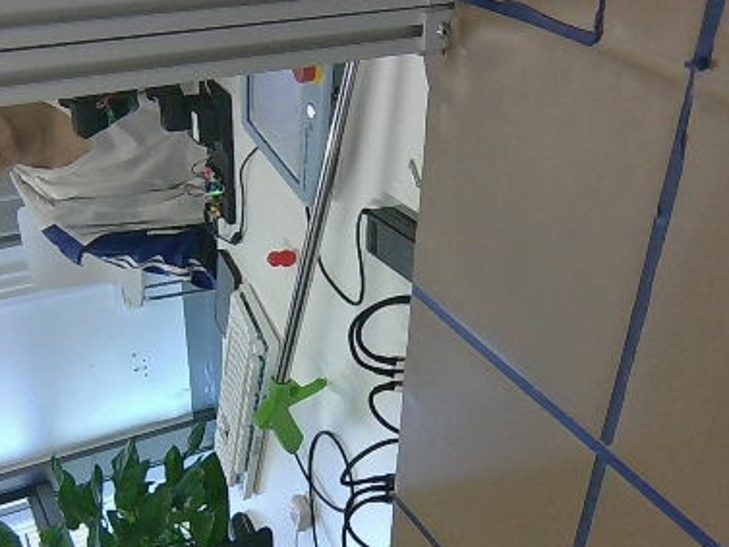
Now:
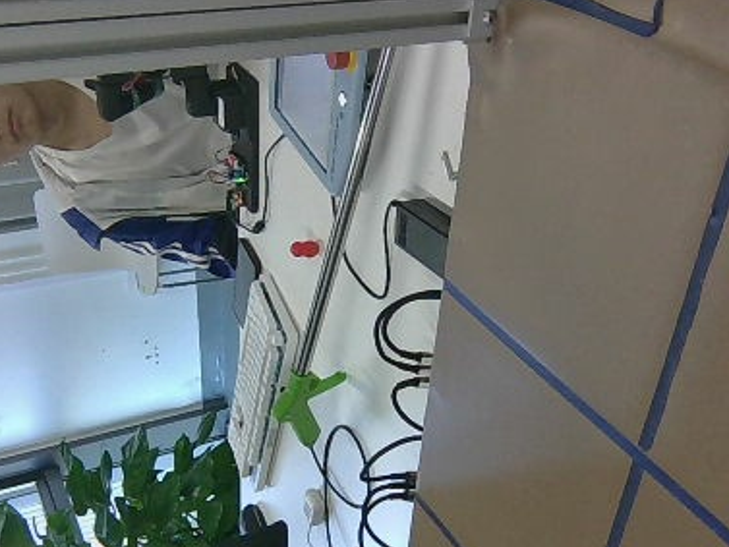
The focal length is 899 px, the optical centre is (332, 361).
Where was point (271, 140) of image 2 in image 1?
[245, 152]
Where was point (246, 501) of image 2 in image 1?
[235, 509]
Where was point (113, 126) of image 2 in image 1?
[90, 143]
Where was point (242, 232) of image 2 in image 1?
[221, 244]
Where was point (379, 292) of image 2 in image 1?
[355, 299]
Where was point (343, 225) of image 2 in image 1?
[316, 233]
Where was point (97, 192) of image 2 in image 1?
[77, 208]
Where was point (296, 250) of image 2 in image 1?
[274, 259]
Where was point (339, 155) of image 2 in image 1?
[310, 166]
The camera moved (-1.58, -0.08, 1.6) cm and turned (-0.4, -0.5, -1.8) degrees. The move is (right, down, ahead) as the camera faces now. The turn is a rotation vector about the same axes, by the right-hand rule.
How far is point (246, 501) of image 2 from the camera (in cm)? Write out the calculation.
Same point in image 1: (235, 509)
Lens distortion: small
With the camera's turn undone = (235, 509) rotated by (0.4, 0.5, 1.8) degrees = (239, 499)
Disparity in x = 239 - 246 = -7 px, too small to triangulate
Depth by eye: about 169.9 cm
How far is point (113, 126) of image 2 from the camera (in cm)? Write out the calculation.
Same point in image 1: (90, 143)
Lens distortion: small
With the camera's turn undone = (90, 143) rotated by (0.4, 0.5, 1.8) degrees = (105, 129)
Disparity in x = 105 - 113 = -8 px, too small to triangulate
Depth by eye: about 145.5 cm
